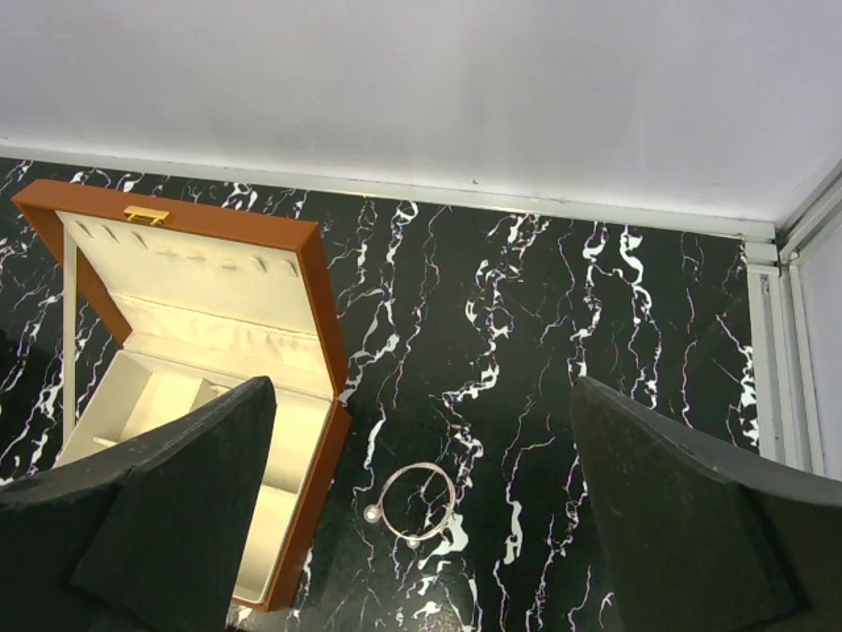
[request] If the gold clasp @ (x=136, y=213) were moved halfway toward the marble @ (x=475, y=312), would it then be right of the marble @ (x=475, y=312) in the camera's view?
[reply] no
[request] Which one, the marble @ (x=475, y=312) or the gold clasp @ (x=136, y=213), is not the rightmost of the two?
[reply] the gold clasp
